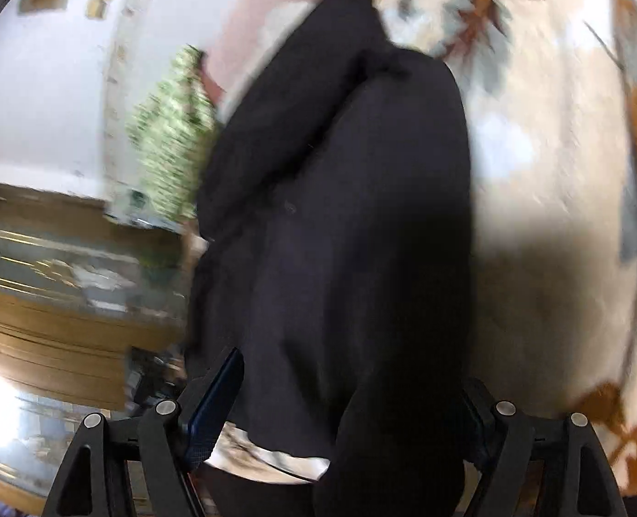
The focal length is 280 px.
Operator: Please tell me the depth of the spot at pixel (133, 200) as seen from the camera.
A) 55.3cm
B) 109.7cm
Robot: B)
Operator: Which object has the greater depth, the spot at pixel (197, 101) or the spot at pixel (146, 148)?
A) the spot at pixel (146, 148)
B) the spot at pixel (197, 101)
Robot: A)
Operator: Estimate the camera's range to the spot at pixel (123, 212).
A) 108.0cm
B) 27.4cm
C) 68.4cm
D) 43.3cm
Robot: A)
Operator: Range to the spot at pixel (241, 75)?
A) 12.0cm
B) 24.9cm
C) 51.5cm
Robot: C)
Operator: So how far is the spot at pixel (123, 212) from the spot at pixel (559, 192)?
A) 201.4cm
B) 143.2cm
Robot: B)
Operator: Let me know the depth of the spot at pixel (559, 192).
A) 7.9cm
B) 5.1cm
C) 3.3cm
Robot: A)
